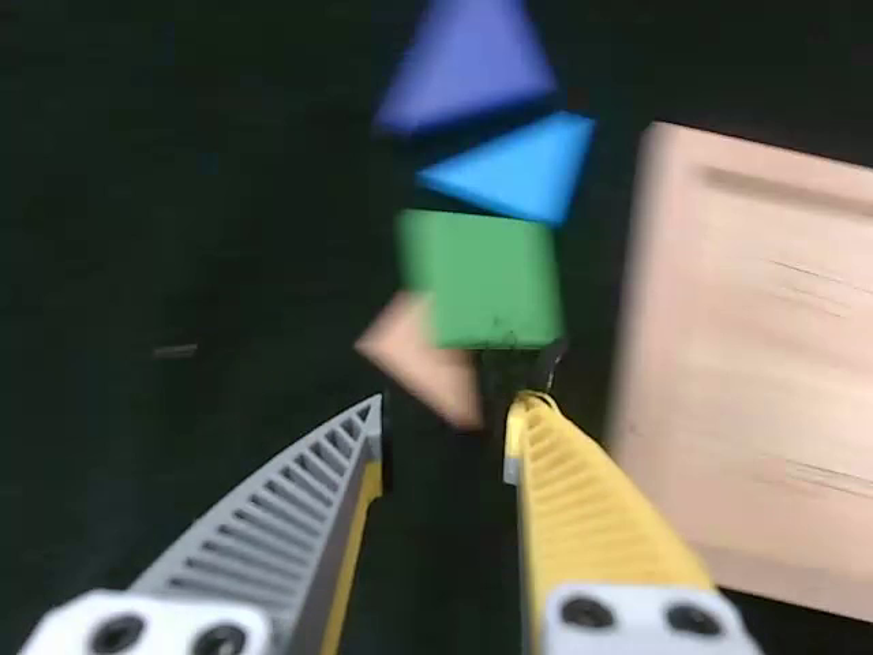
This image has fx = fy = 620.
[INFO] the green square seen at (486, 273) width: 4.3 cm.
